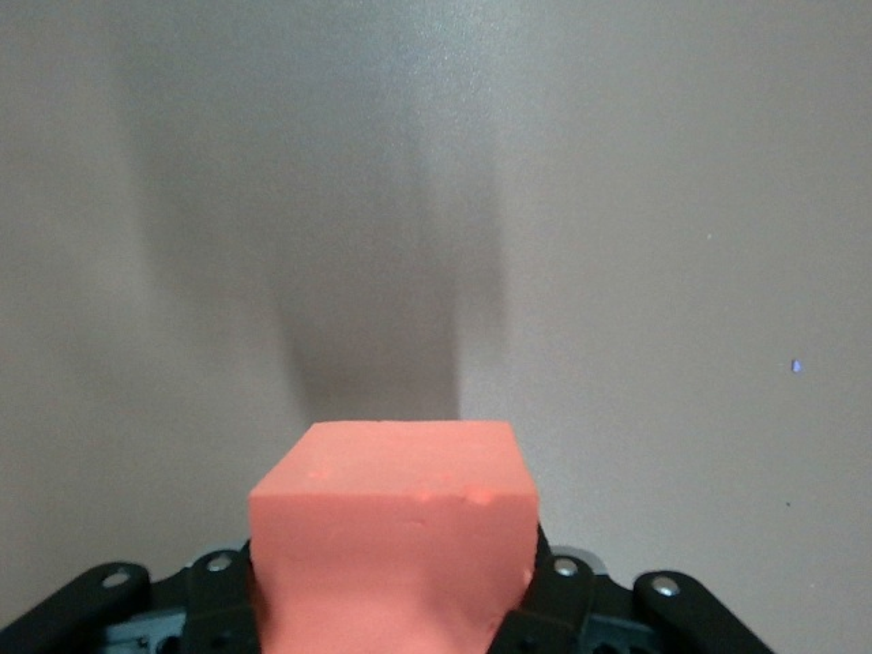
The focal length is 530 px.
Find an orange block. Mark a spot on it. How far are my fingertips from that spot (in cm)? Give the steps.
Where the fingertips would meet: at (407, 532), depth ≈ 16.4 cm
Orange block: at (395, 527), depth ≈ 11.0 cm
Forward = object depth − fingertip depth = 11.0 − 16.4 = -5.4 cm
Right of the fingertips ≈ 0.1 cm
Down from the fingertips ≈ -2.1 cm
Straight-line distance = √(forward² + right² + down²) = √((-5.4)² + 0.1² + (-2.1)²) = 5.8 cm
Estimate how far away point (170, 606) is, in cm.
10.6
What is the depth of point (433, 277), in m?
0.226
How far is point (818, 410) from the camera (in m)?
0.241
